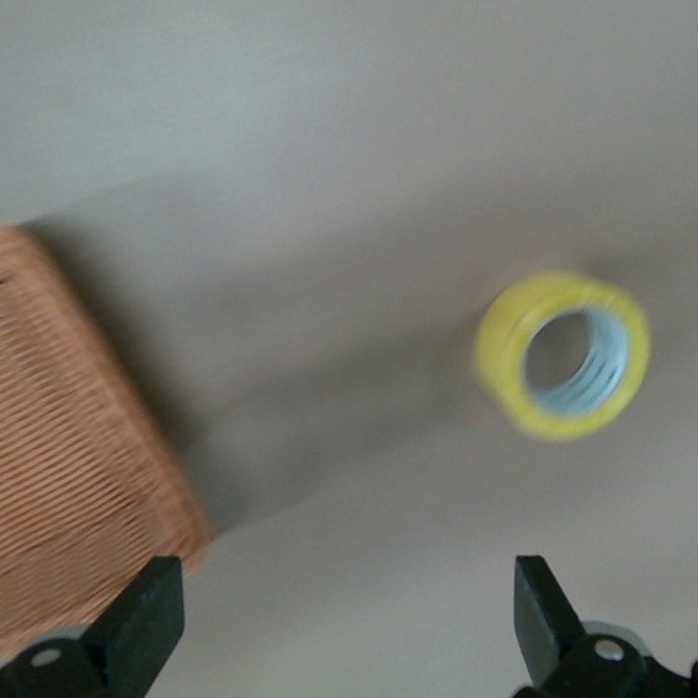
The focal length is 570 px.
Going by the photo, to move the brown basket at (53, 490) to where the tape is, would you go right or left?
right
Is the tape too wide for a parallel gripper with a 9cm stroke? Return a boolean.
true
